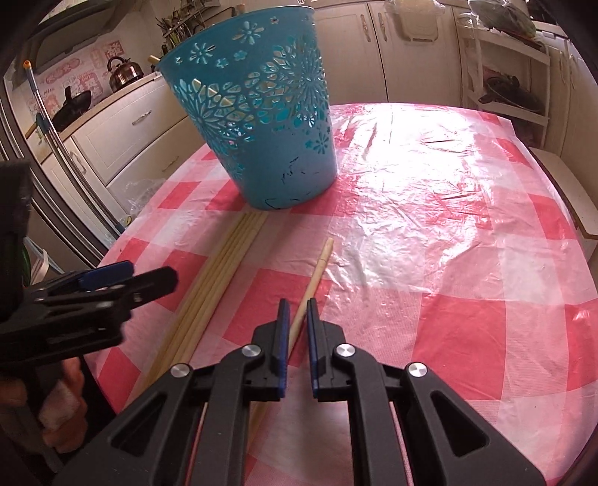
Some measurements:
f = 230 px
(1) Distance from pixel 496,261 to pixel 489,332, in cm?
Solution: 5.0 centimeters
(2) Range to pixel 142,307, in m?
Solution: 0.170 meters
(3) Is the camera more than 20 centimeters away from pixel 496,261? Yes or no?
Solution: no
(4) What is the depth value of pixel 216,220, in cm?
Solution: 22.0 centimeters
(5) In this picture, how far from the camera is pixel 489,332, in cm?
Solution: 8.5 centimeters
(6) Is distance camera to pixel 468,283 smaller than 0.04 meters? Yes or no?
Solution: no
